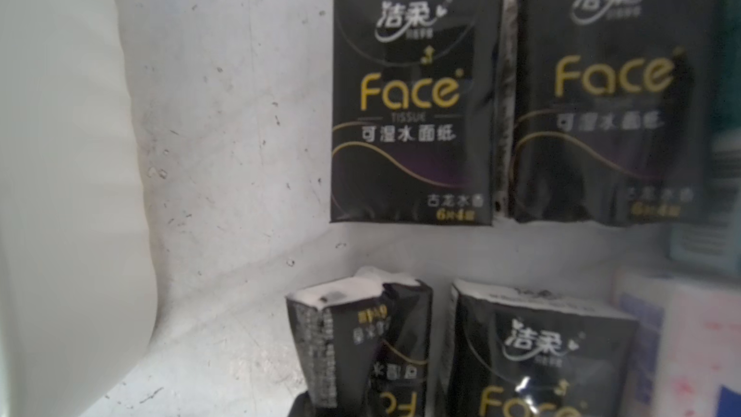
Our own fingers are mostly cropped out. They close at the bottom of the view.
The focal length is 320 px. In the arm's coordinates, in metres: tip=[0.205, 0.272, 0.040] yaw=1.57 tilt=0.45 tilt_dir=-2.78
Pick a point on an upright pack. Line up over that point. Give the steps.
Upright pack: pixel (362, 337)
Going straight down, the gripper lands at: (341, 410)
Error right in the picture: about 0.007 m
Error up in the picture: about 0.027 m
Picture right, in the arm's axes = (cos(yaw), sin(yaw)) = (cos(1.57), sin(1.57)) = (0.001, 1.000)
Picture up, in the arm's axes = (-sin(yaw), cos(yaw)) = (-1.000, 0.001)
Move = error right * picture right + error up * picture up = 0.007 * (0.001, 1.000) + 0.027 * (-1.000, 0.001) = (-0.027, 0.007) m
Goal = tip + move = (0.205, 0.272) + (-0.027, 0.007) = (0.178, 0.279) m
Distance to move = sqrt((-0.027)^2 + 0.007^2) = 0.028 m
Already lined up (within 0.02 m)? 0.028 >= 0.02, so no
